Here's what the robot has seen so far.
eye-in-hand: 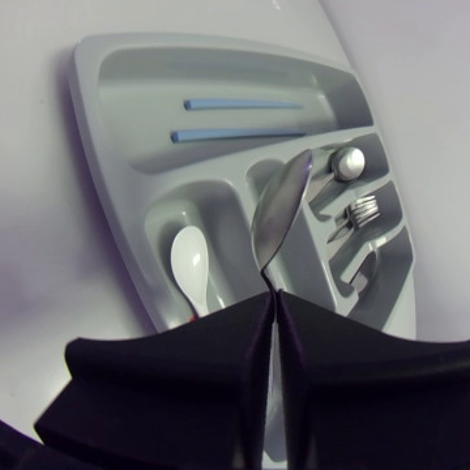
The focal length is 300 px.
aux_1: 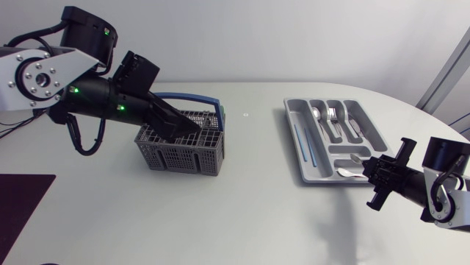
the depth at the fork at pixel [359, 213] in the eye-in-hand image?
I'd say 14 inches.
